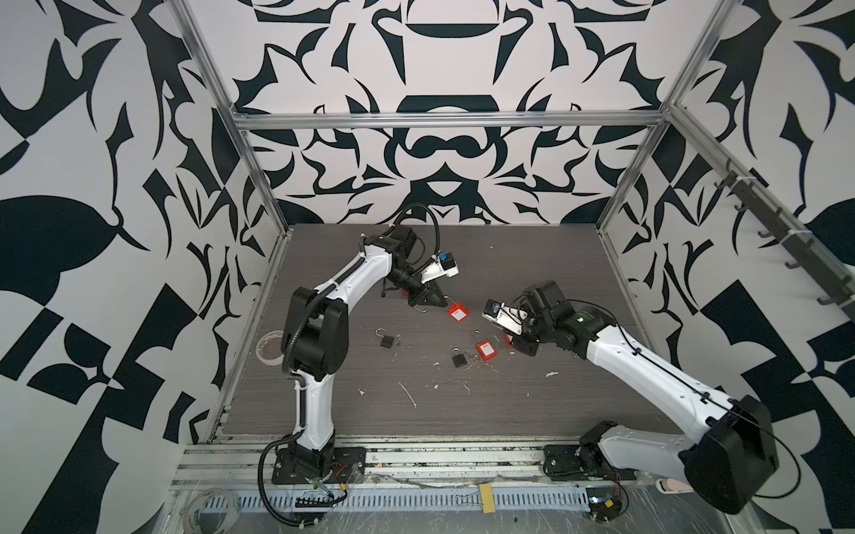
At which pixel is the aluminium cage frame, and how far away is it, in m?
(663, 116), 0.939 m
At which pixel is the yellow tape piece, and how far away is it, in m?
(489, 506), 0.696 m
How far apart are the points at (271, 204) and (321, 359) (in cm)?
83.1
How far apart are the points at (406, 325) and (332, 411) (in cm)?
29.5
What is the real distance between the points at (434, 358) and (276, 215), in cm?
76.5
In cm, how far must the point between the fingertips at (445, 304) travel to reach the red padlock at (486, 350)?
18.3
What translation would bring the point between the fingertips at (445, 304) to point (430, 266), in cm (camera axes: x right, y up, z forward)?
-3.8, 9.8, -7.0
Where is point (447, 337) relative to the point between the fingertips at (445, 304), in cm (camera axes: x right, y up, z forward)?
1.1, -10.7, 9.9
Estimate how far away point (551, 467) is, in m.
0.75
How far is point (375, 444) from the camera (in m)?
0.79
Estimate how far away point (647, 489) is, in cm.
72.5
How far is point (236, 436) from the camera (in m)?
0.82
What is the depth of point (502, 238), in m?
1.27
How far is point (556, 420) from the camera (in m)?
0.82
